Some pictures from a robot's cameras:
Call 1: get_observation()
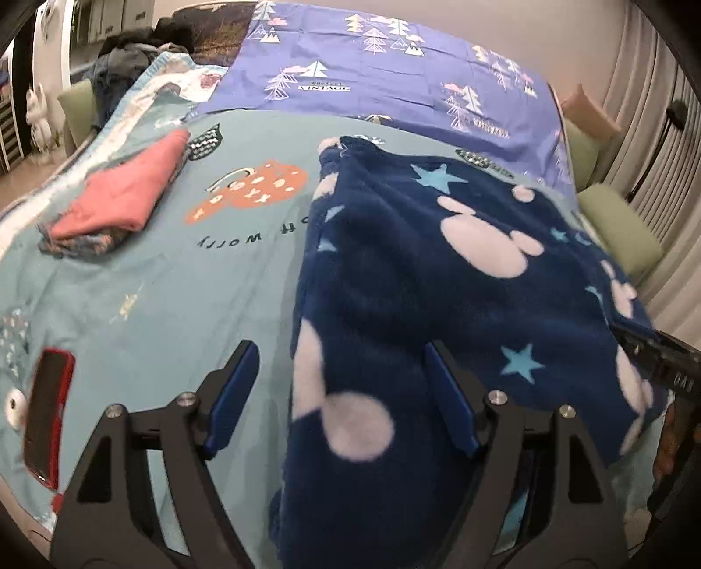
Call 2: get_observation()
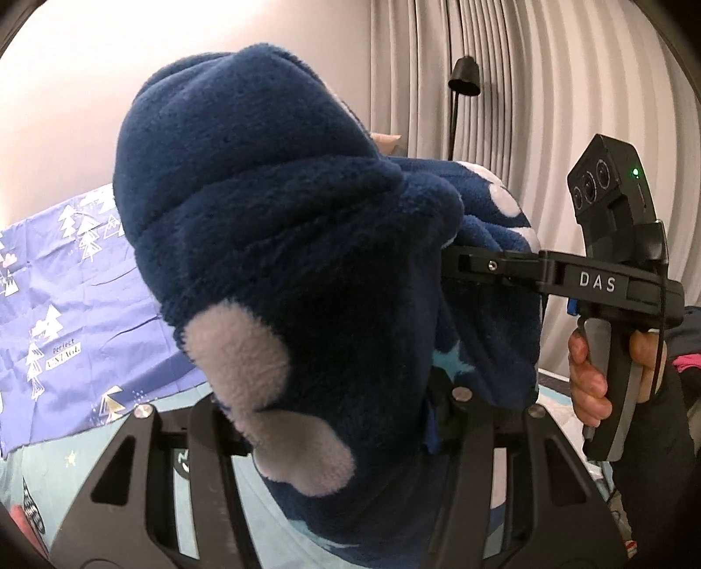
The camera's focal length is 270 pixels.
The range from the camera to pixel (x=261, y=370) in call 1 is 136 millimeters.
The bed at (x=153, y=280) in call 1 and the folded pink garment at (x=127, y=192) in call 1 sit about 205 millimeters from each other.
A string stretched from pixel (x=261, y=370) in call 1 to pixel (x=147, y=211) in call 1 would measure 307 millimeters.
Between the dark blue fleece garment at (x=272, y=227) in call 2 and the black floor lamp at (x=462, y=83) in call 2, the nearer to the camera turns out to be the dark blue fleece garment.
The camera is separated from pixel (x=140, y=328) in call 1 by 171 millimeters.
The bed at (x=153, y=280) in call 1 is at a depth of 209 millimeters.
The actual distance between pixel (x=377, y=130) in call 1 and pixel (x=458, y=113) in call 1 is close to 528 millimeters.
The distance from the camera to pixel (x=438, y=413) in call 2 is 72 millimeters.
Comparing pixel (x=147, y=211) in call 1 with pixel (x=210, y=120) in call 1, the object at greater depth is pixel (x=210, y=120) in call 1.
